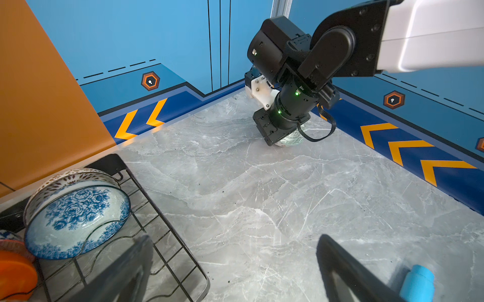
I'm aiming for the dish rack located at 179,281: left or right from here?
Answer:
Left.
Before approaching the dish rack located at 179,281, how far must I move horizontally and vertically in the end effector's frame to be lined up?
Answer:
Shift 8.7 centimetres left and 20.4 centimetres down.
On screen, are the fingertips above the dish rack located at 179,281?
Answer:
Yes.
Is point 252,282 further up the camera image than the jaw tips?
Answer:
No.
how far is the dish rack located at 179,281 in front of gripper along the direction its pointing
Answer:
Close to 8.9 centimetres.
